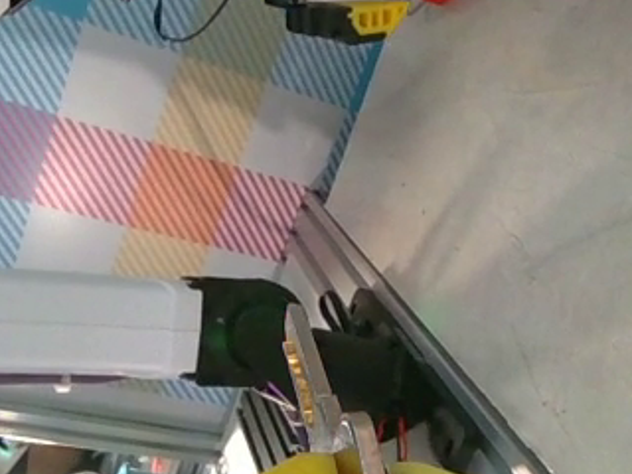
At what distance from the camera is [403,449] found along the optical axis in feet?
1.549

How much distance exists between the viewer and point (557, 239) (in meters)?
0.399

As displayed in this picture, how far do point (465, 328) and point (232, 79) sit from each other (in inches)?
15.00

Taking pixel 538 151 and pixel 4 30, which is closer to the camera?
pixel 538 151

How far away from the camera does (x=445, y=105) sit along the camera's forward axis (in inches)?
21.73

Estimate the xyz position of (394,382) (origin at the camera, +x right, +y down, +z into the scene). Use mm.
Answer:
(49, 90, 485)

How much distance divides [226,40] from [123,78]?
0.100 metres

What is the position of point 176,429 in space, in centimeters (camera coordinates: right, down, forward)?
(-14.4, 20.0, 82.0)

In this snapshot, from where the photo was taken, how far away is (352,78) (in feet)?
2.506

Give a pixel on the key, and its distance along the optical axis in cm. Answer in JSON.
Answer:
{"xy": [356, 469], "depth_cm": 8.5}

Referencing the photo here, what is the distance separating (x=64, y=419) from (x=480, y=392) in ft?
1.606

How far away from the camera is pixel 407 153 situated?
59.4 centimetres

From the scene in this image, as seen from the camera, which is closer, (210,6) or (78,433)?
(210,6)

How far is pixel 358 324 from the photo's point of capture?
1.890 feet

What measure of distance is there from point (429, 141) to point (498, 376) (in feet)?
0.671

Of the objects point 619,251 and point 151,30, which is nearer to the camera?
point 619,251

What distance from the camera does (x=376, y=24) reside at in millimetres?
523

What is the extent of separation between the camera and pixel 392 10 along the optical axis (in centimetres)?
53.0
